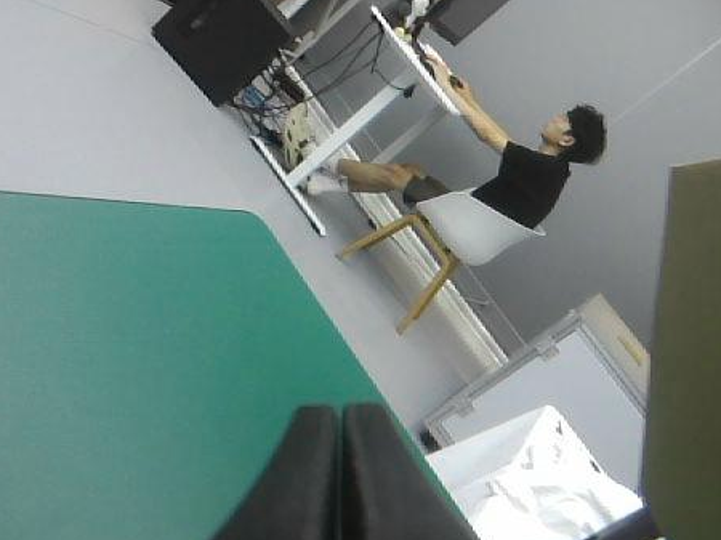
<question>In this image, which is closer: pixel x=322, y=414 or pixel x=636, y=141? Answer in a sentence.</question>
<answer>In the depth comparison of pixel x=322, y=414 and pixel x=636, y=141, the closer one is pixel x=322, y=414.</answer>
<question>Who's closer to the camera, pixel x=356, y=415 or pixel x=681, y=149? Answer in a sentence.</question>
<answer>Between pixel x=356, y=415 and pixel x=681, y=149, the lens is nearest to pixel x=356, y=415.</answer>
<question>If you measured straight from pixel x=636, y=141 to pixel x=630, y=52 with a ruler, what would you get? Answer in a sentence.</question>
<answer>As the crow flies, pixel x=636, y=141 to pixel x=630, y=52 is 0.35 m.</answer>
